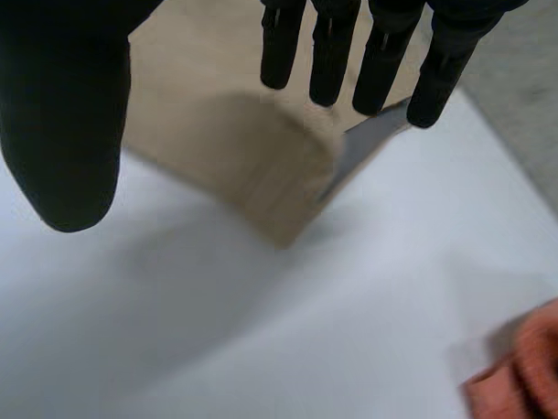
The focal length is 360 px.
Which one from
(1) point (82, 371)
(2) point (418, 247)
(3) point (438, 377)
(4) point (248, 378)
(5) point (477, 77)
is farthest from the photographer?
(5) point (477, 77)

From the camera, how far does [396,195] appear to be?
30.9cm

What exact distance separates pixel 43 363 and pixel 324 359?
0.424 feet

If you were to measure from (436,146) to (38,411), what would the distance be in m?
0.41

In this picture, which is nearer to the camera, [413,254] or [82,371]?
[82,371]

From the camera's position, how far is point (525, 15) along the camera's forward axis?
51.0 centimetres

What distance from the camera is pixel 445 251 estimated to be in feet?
1.01

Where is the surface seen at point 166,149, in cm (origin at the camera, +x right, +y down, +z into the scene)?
(-6.4, -3.4, 20.2)

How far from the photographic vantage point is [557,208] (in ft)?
1.72

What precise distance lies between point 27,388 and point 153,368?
0.141 feet

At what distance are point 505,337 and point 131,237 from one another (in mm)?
294

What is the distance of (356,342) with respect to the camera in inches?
8.27

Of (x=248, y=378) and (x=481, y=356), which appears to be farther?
(x=481, y=356)

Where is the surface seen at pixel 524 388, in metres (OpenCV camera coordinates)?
(0.155, 0.113, 0.231)

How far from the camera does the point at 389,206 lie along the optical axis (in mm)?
294

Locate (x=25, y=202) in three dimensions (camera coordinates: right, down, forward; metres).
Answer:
(-0.110, -0.003, 0.152)

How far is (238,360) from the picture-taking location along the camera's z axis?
168 mm

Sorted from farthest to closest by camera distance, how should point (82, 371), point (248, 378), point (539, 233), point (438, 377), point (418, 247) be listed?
point (539, 233) → point (418, 247) → point (438, 377) → point (248, 378) → point (82, 371)

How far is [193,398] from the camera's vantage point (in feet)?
0.49

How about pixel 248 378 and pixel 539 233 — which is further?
pixel 539 233

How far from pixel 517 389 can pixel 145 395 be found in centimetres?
22.3

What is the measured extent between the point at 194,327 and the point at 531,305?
1.095 feet

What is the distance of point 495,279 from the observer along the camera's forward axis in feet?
1.08
